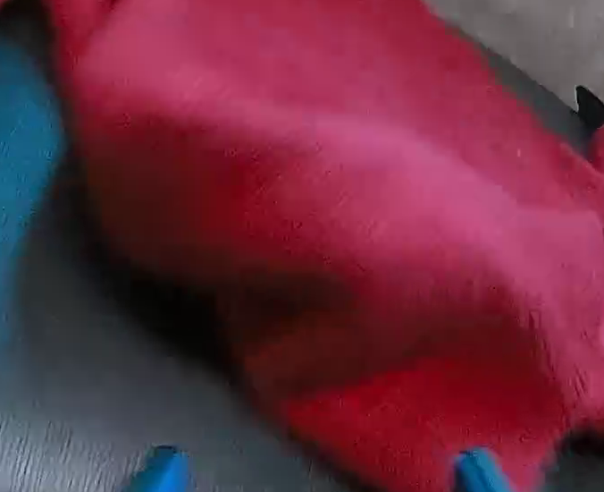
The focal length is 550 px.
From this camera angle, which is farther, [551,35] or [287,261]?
[551,35]

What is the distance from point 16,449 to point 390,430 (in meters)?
0.11

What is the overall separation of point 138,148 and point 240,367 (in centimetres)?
7.5

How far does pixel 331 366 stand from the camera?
0.510 ft

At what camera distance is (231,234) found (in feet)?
0.46

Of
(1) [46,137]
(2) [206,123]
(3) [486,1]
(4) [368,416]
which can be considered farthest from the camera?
(3) [486,1]

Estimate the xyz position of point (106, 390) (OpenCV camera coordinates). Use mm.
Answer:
(-56, 40, 147)

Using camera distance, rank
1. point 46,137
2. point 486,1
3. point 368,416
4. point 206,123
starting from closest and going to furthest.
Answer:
point 206,123 < point 368,416 < point 46,137 < point 486,1

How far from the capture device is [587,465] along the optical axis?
234mm

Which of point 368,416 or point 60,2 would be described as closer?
point 368,416

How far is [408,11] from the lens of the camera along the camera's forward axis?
1.469ft

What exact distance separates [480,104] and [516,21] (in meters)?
0.40

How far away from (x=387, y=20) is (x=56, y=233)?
0.32m

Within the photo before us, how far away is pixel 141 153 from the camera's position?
0.14 meters

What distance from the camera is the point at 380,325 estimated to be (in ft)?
0.47

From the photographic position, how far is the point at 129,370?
0.507ft

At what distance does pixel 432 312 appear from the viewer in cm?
14.5

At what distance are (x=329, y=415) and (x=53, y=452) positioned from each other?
0.08 m

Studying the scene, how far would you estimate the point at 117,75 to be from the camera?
148 millimetres

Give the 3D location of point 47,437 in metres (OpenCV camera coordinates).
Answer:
(-0.069, 0.050, 0.129)

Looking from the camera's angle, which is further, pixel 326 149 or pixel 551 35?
pixel 551 35

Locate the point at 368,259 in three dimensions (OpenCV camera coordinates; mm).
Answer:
(16, 3, 136)
